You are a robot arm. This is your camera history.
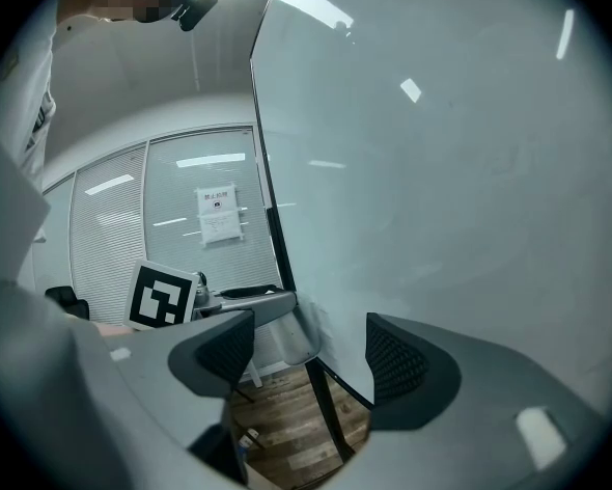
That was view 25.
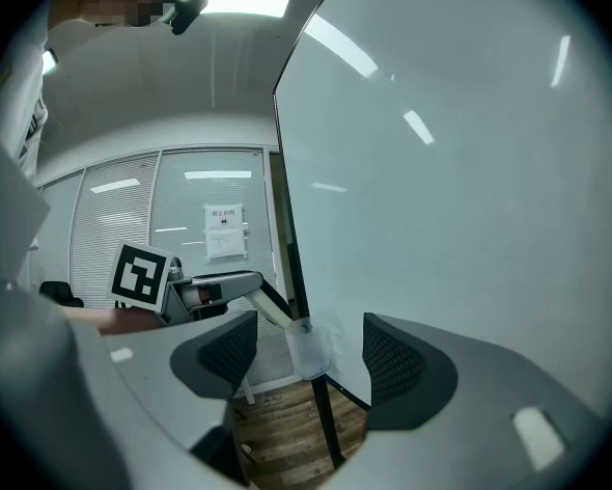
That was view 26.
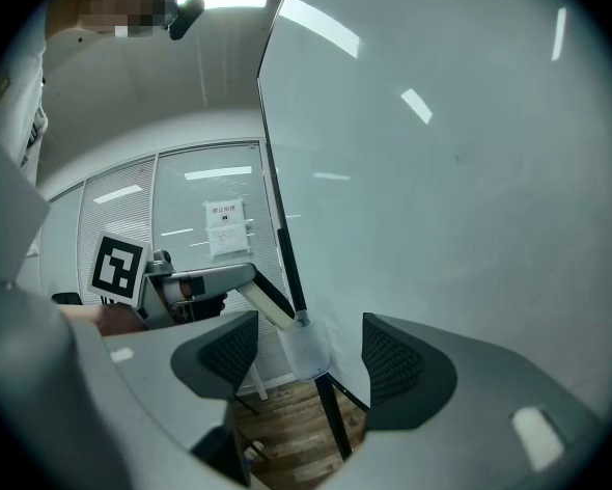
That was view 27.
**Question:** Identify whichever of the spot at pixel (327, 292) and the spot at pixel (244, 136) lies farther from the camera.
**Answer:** spot at pixel (244, 136)

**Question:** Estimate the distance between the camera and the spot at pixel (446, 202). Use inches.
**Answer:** 2.8

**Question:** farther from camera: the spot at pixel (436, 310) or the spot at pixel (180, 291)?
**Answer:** spot at pixel (180, 291)

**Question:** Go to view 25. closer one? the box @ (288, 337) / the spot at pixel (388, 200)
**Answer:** spot at pixel (388, 200)

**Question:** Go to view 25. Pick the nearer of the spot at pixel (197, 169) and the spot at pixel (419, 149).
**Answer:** spot at pixel (419, 149)

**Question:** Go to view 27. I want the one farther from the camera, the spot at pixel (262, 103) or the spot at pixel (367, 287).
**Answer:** spot at pixel (262, 103)

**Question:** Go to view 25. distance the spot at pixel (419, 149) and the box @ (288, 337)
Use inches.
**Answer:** 9.8

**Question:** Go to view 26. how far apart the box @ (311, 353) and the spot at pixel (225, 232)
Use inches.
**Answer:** 48.4

